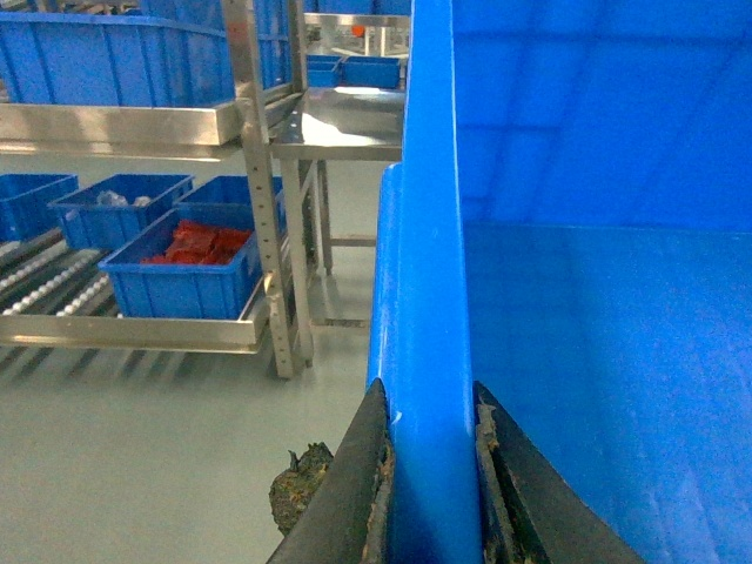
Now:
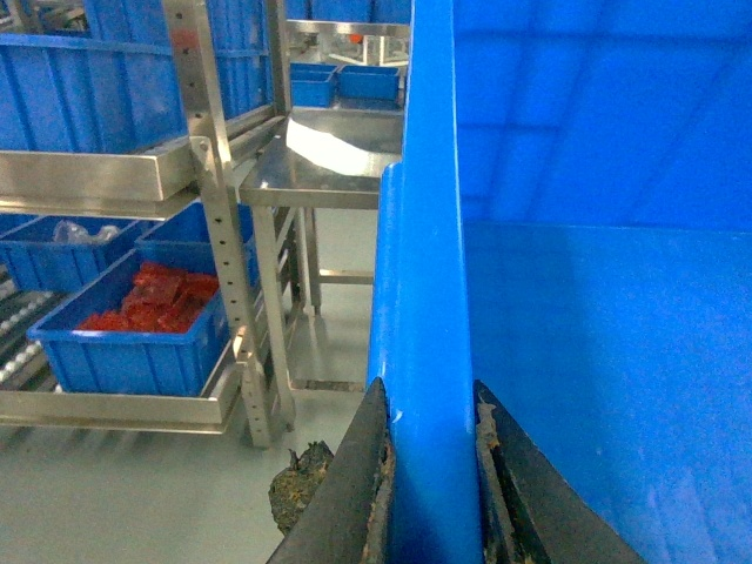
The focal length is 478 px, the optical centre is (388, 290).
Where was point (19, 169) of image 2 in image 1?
[110, 121]
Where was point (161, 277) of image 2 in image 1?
[197, 233]
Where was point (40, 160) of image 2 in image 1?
[127, 113]
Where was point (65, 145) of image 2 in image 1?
[146, 102]
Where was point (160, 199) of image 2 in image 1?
[216, 144]
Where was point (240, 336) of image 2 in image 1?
[270, 273]
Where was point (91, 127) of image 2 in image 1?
[165, 89]
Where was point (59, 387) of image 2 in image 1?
[120, 314]
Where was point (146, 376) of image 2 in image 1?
[193, 302]
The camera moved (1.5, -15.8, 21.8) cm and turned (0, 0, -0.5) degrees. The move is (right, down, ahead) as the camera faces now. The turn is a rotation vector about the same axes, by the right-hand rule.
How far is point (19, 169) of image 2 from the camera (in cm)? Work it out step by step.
Match in image 1: (110, 121)
Lens distortion: small
Corrected for the turn = (110, 121) rotated by (0, 0, 0.5) degrees = (111, 119)
Shift in x = 111 - 19 = 92 px
Pixels from centre = 111 - 388 = -277 px
Depth = (focal length * move right - pixels from centre * move ahead) / shift = (478 * 1.5 - (-277) * 21.8) / 92 = (717 - (-6038.6)) / 92 = 6755.6 / 92 = 73.4 cm
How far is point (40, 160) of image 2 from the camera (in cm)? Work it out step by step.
Match in image 1: (127, 113)
Lens distortion: small
Corrected for the turn = (127, 113) rotated by (0, 0, 0.5) degrees = (129, 111)
Shift in x = 129 - 40 = 89 px
Pixels from centre = 129 - 388 = -259 px
Depth = (focal length * move right - pixels from centre * move ahead) / shift = (478 * 1.5 - (-259) * 21.8) / 89 = (717 - (-5646.2)) / 89 = 6363.2 / 89 = 71.5 cm
